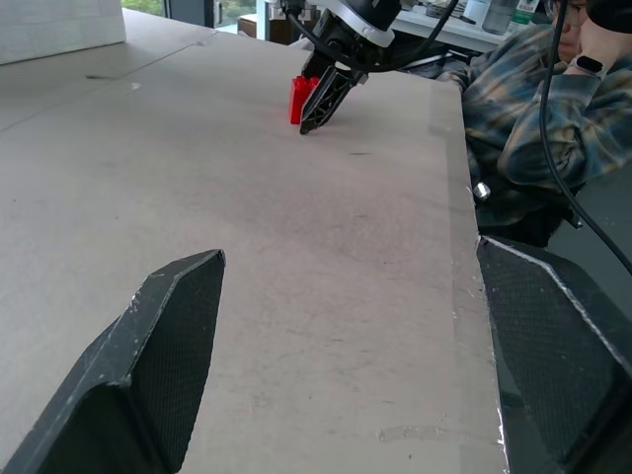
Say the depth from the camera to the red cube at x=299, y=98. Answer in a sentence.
Looking through the camera, the red cube at x=299, y=98 is about 37.0cm away.
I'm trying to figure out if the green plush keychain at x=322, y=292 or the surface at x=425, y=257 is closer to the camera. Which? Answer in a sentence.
This photo doesn't show any green plush keychain.
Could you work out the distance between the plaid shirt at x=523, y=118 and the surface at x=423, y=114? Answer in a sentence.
Going straight from the plaid shirt at x=523, y=118 to the surface at x=423, y=114 covers 35.7cm.
